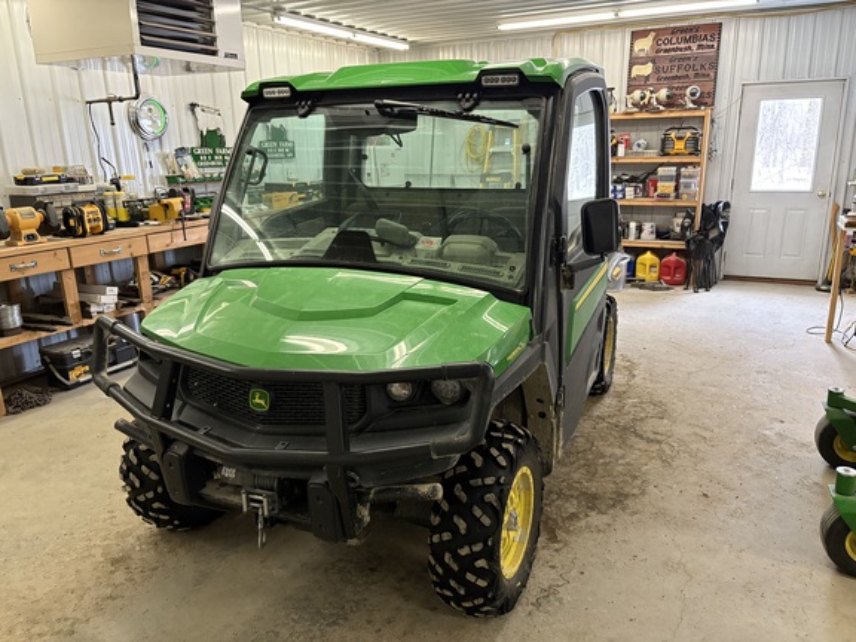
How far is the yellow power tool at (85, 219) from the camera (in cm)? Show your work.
Edges: (62, 219), (106, 219)
Real span across the line of sight ≈ 34.8 cm
Apparent span = 106 - 62 = 44 px
Focal length ≈ 630 px
Depth = focal length × real span / apparent span = 630 × 34.8 / 44 = 498.3 cm
